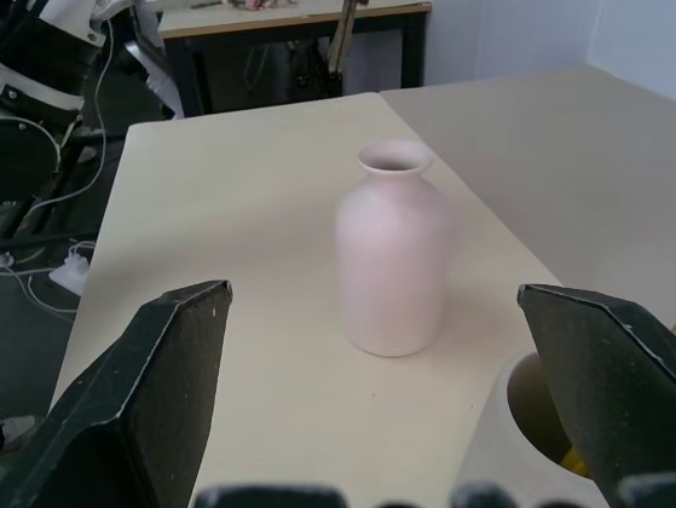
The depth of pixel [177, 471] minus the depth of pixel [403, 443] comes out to -22.3 cm.
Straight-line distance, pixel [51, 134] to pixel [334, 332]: 24.5 cm.
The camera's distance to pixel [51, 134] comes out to 32.5 cm.
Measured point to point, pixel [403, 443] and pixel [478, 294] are 15.1 cm apart.
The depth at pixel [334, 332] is 36.9 cm.
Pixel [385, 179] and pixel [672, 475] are 23.0 cm apart.
